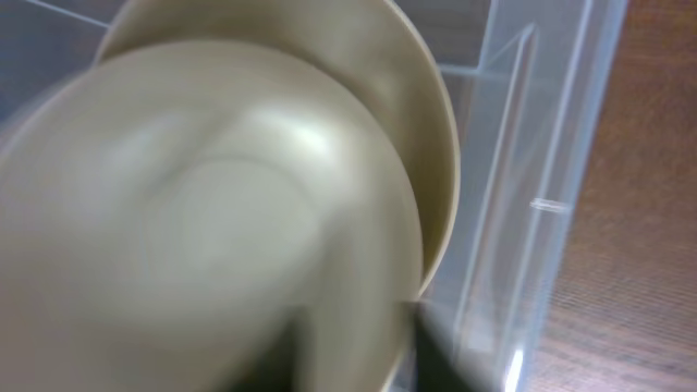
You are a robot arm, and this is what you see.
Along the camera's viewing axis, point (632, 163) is 20 cm out.
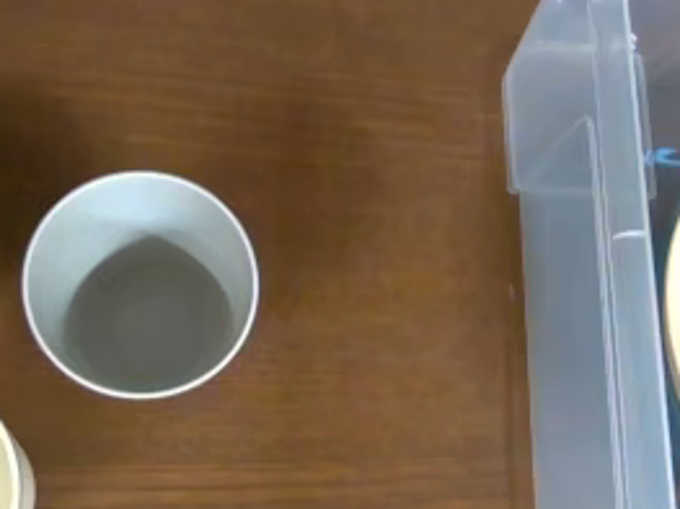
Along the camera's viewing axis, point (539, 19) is 35 cm out.
